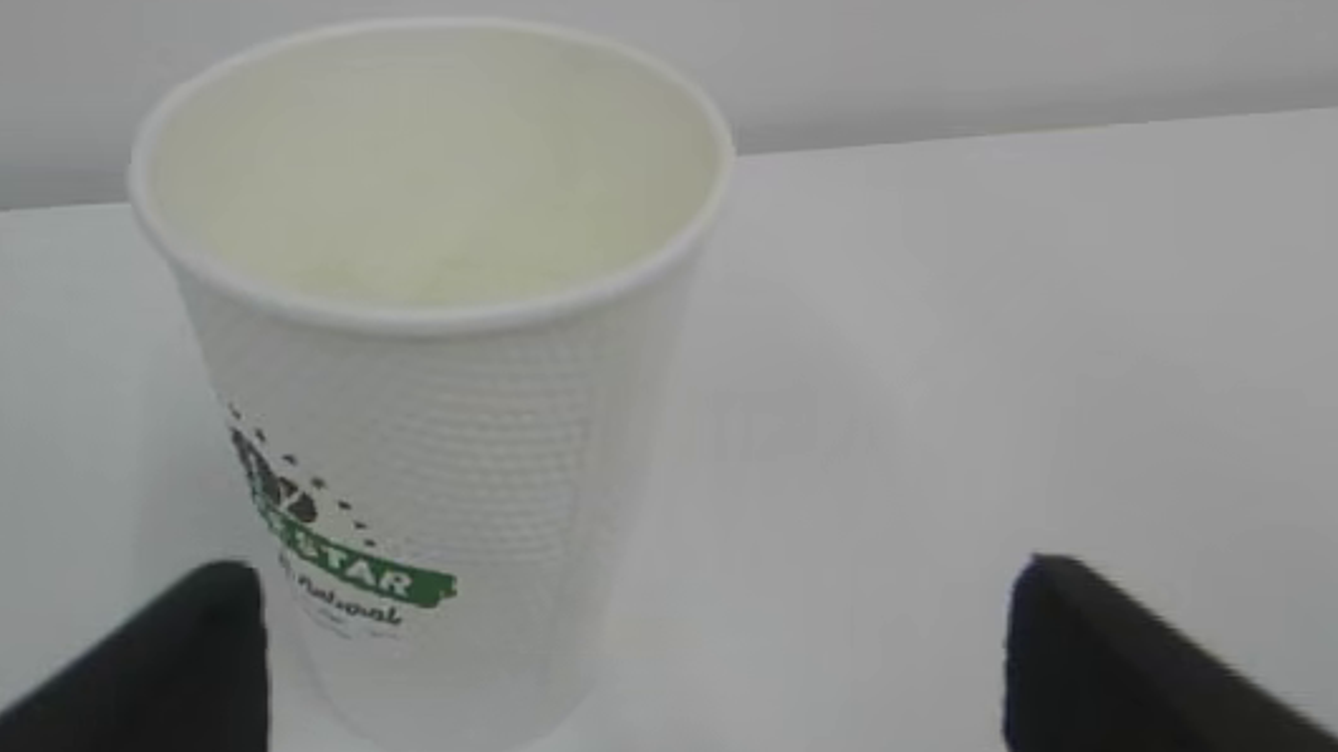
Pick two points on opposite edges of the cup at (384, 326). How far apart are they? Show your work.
Actual size ≈ 10.7 cm
Endpoints: (300, 618), (473, 22)
Apparent size = sqrt((473 - 300)^2 + (618 - 22)^2) = 621 px
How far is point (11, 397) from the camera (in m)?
0.31
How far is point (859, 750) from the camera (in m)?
0.24
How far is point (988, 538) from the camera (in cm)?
28.6
